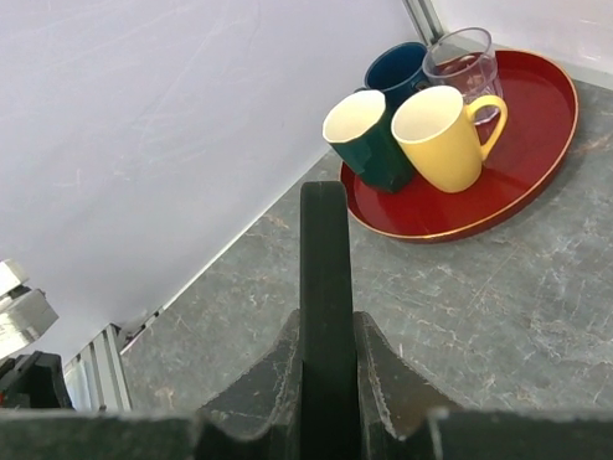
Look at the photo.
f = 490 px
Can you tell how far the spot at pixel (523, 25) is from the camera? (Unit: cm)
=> Roughly 63.1 cm
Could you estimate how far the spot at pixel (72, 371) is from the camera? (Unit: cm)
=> Roughly 80.5 cm
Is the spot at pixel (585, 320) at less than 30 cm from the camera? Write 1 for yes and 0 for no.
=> 0
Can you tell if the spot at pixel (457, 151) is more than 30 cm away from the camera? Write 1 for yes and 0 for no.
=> 1
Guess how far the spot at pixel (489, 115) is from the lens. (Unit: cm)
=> Roughly 58.0 cm
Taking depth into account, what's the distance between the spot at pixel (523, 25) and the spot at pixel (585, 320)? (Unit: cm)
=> Roughly 41.9 cm
